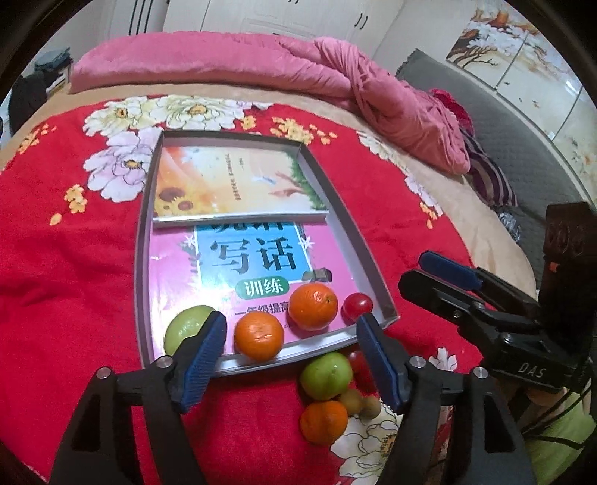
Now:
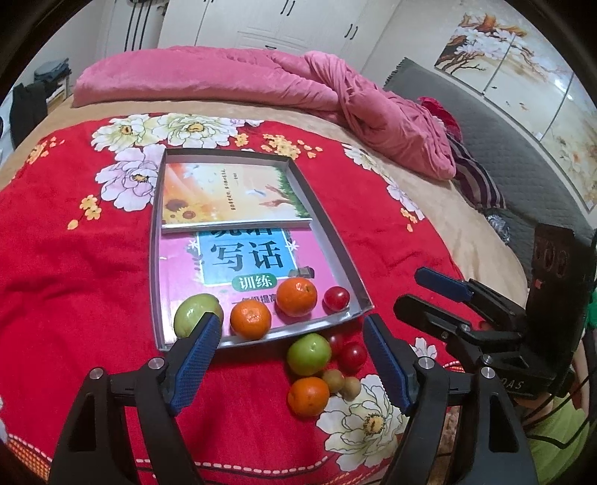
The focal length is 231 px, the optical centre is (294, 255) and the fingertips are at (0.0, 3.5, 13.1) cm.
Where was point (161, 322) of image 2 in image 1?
[150, 336]
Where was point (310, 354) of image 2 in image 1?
[330, 377]
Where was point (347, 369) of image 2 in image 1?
[365, 387]
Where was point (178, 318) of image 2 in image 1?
[169, 335]
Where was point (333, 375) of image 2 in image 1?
[351, 396]
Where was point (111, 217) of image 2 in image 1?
[97, 209]
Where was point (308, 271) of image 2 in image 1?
[325, 273]
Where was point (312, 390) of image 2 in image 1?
[329, 415]
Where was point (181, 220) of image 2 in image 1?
[176, 212]
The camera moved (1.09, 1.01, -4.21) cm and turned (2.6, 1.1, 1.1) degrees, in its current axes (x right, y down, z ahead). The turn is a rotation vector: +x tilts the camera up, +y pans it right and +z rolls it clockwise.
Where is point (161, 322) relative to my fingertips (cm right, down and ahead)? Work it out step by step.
Match in image 1: (150, 336)
Lens distortion: too large to triangulate
Depth by eye ~ 18.2 cm
Right of the camera ~ -12.3 cm
Down from the camera ~ 6.2 cm
Offset = (right, down, depth) - fingertips = (-12.3, 6.2, 18.2) - (0.0, 3.5, 13.1) = (-12.3, 2.7, 5.1) cm
Between the fingers? no
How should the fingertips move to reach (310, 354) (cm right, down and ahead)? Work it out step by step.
Match in image 1: (330, 377)
Lens distortion: too large to triangulate
Depth by eye ~ 19.1 cm
Right of the camera ~ 1.5 cm
Down from the camera ~ 8.7 cm
Offset = (right, down, depth) - fingertips = (1.5, 8.7, 19.1) - (0.0, 3.5, 13.1) = (1.5, 5.2, 6.0) cm
Between the fingers? no
